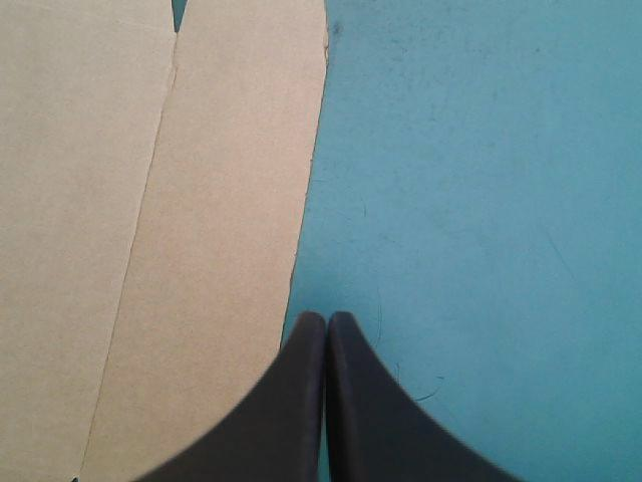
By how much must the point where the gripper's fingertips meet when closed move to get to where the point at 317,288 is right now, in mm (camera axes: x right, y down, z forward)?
(-3, 11, 177)

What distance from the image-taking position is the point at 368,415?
0.076 meters

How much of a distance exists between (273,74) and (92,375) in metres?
0.211

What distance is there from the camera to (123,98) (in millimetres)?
315

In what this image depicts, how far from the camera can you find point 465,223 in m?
0.307

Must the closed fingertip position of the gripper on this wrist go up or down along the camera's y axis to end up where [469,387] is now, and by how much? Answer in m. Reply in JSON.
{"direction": "down", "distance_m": 0.067}

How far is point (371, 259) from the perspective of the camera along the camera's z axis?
30.2 centimetres

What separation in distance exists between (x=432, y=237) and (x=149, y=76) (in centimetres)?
20.6

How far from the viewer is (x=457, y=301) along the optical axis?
0.980 ft

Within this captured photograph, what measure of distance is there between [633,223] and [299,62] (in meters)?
0.231

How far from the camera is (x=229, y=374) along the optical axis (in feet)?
0.946

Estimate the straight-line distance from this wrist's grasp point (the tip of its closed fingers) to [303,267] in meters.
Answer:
0.179

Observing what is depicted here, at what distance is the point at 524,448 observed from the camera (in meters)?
0.286

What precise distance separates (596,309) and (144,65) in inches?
12.48

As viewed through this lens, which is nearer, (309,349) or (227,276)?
(309,349)

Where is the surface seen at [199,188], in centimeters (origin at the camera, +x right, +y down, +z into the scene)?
(-7.5, -1.8, 30.7)

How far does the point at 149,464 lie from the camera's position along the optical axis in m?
0.279

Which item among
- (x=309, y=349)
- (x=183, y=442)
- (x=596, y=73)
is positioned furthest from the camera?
(x=596, y=73)

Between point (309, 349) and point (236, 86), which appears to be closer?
point (309, 349)

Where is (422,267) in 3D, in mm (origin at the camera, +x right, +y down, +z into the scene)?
(63, 30, 302)

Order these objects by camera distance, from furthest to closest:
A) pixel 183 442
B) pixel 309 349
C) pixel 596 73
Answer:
pixel 596 73
pixel 183 442
pixel 309 349

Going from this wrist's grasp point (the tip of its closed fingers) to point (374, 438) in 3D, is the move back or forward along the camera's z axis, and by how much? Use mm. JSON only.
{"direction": "back", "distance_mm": 53}

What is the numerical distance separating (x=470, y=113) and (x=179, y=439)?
262 millimetres

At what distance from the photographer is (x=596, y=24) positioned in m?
0.329

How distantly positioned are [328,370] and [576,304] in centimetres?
25.1

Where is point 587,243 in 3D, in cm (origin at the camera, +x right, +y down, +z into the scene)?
(16.3, 1.6, 30.5)
